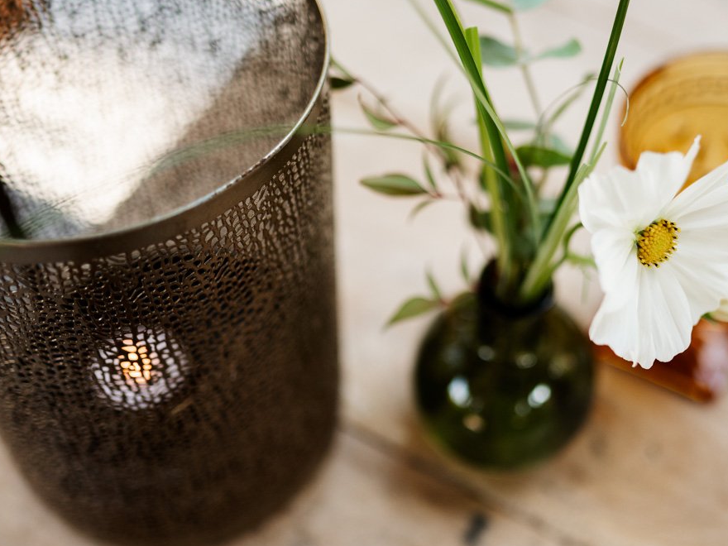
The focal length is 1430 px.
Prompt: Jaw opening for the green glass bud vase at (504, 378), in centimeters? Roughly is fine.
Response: 8 cm

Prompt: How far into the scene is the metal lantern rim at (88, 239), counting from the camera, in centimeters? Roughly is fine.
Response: 43 cm

